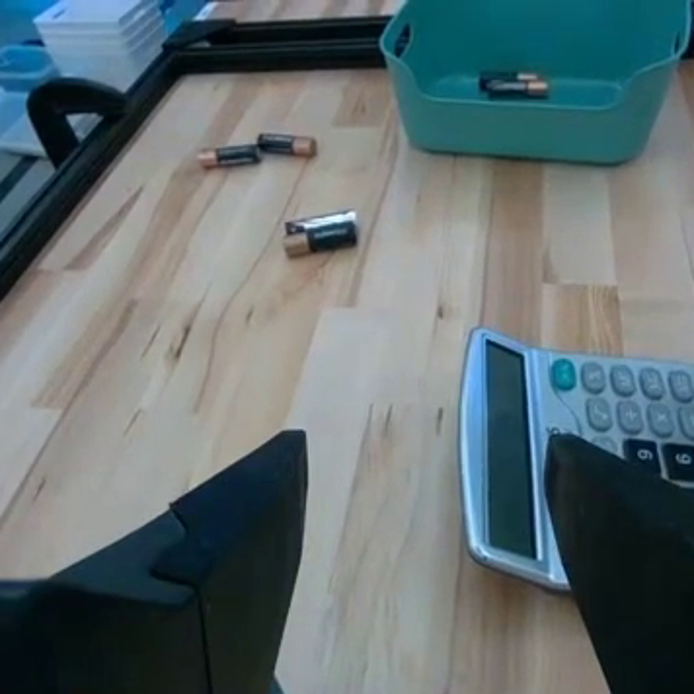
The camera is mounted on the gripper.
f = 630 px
In 3D, how far are the fingertips from the calculator? No need to be exact.
Roughly 22cm
